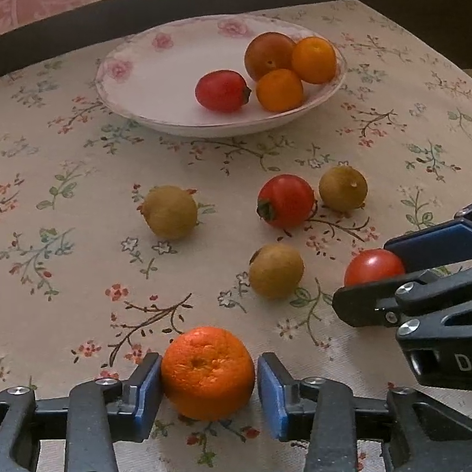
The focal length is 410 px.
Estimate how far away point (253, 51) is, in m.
0.259
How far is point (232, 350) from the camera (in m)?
0.140
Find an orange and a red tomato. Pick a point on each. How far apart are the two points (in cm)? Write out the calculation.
Orange: pixel (207, 369), depth ≈ 13.6 cm
Red tomato: pixel (285, 201), depth ≈ 19.7 cm
Offset in the image plane ≈ 7.8 cm
Depth offset = 19.7 − 13.6 = 6.1 cm
Straight-line distance = √(offset in the image plane² + depth offset²) = √(7.8² + 6.1²) = 9.9 cm
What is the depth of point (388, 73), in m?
0.303
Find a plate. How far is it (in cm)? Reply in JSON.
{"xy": [147, 81], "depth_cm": 29.2}
